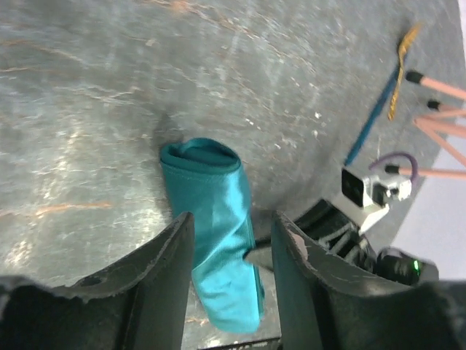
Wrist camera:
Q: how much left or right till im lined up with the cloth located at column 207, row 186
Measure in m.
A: 0.020 m to the left
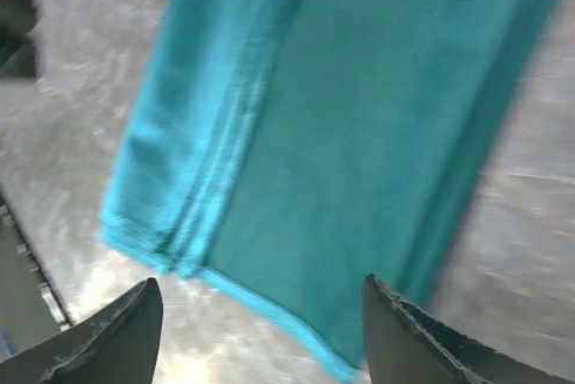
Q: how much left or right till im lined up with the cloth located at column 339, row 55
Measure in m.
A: 0.032 m to the right
